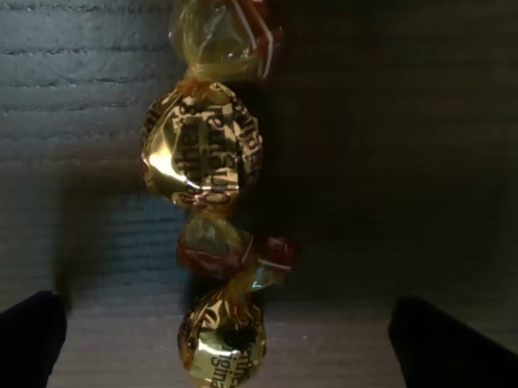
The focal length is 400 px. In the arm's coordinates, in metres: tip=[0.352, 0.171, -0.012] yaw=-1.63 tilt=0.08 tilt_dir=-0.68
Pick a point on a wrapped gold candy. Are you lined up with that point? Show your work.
Wrapped gold candy: at (204, 145)
Spot straight below the gripper: (233, 295)
Gap right in the picture ≈ -0.007 m
Gap up in the picture ≈ 0.045 m
Picture right, in the arm's axes = (cos(yaw), sin(yaw)) = (cos(-1.63), sin(-1.63)) = (-0.059, -0.998)
Picture up, in the arm's axes = (-sin(yaw), cos(yaw)) = (0.998, -0.059)
Move = gap right × picture right + gap up × picture up = -0.007 × (-0.059, -0.998) + 0.045 × (0.998, -0.059) = (0.045, 0.004) m
Goal = tip + move = (0.352, 0.171) + (0.045, 0.004) = (0.397, 0.175) m
Length of the move = √(0.045² + 0.004²) = 0.045 m
Lined up (within 0.02 m)? 0.045 ≥ 0.02, so no
